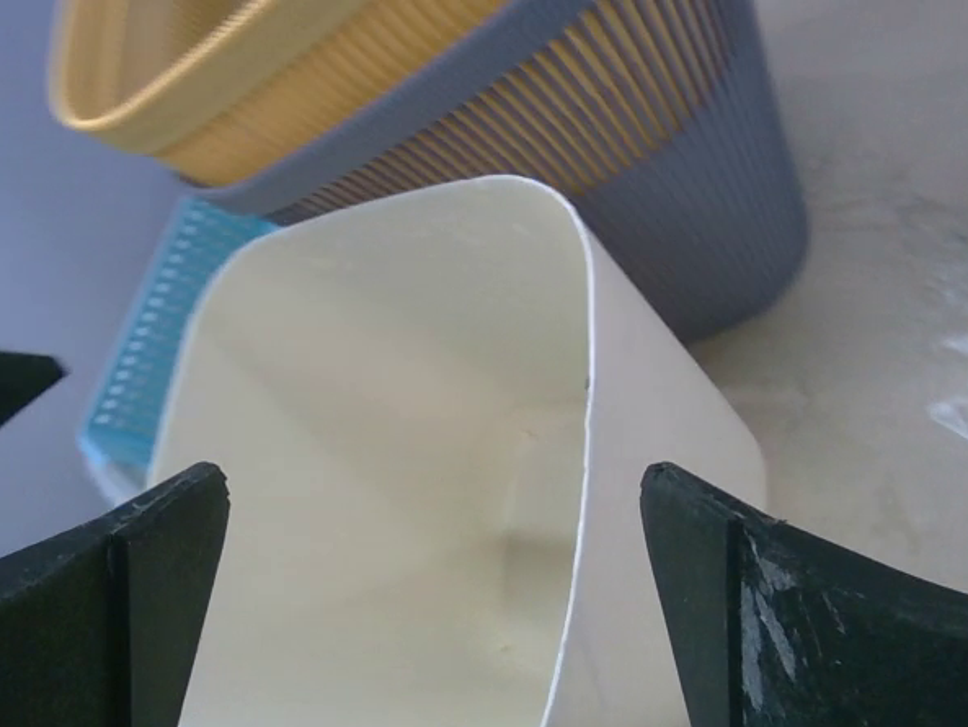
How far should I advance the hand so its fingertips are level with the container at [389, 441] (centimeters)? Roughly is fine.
16 cm.
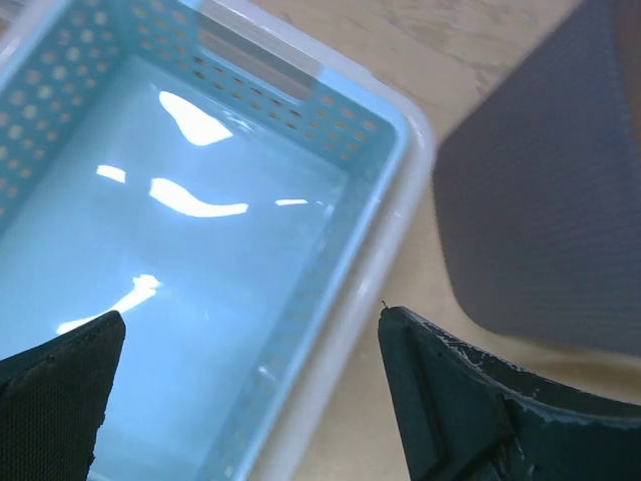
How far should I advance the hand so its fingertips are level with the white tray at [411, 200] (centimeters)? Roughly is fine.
12 cm.
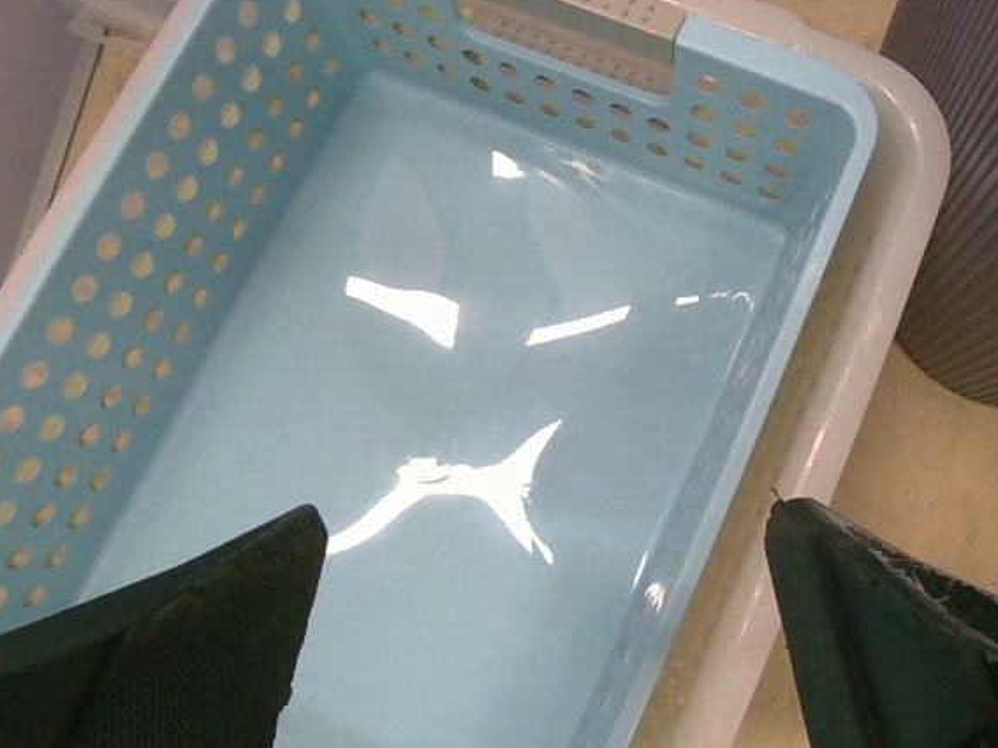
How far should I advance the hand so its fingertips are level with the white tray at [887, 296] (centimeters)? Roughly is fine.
9 cm.
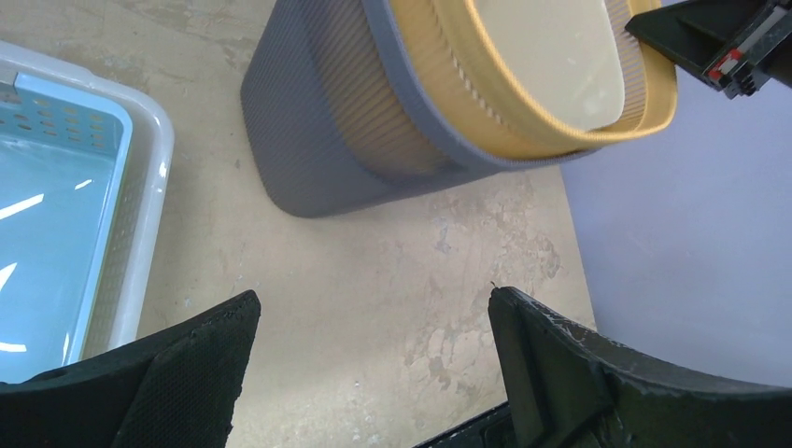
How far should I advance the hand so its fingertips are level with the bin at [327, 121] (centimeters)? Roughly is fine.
19 cm.
